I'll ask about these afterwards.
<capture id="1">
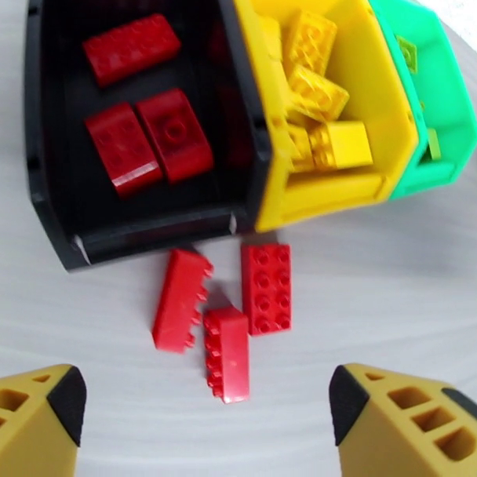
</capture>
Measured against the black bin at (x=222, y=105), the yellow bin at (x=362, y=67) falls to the right in the image.
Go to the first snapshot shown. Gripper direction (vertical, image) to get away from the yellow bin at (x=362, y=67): down.
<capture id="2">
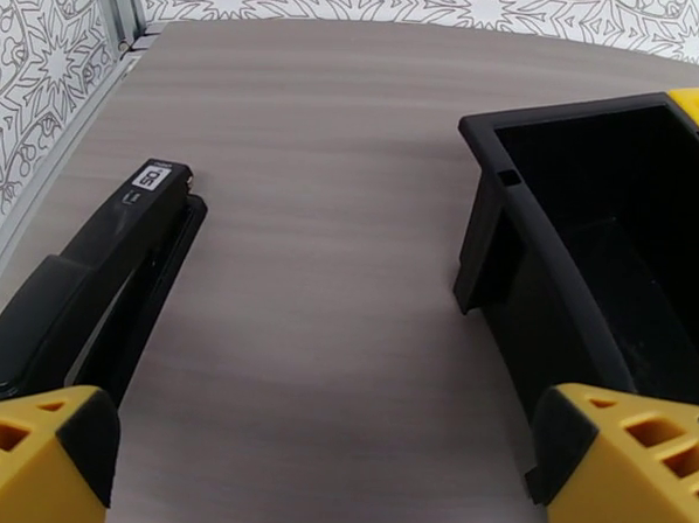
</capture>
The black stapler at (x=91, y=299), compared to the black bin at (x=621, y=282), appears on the left side in the image.
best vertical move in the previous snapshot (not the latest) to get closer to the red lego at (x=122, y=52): up
